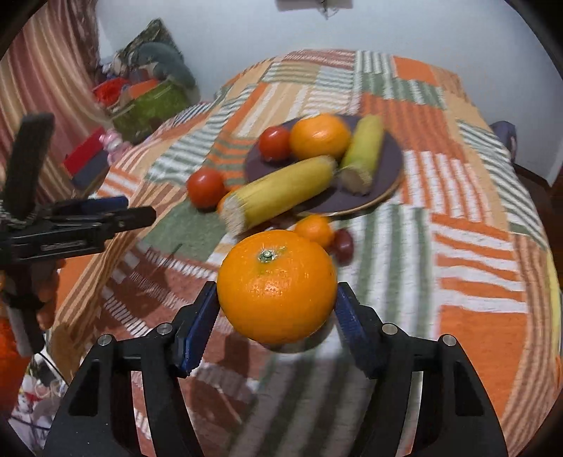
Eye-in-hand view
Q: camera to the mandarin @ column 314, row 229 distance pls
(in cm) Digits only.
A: 15.9
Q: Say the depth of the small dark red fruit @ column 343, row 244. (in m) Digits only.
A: 0.156
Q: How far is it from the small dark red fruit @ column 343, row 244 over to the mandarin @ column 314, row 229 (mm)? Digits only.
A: 24
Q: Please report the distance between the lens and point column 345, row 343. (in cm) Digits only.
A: 12.3
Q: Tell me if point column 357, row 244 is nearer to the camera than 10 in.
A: yes
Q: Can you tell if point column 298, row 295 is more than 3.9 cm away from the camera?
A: yes
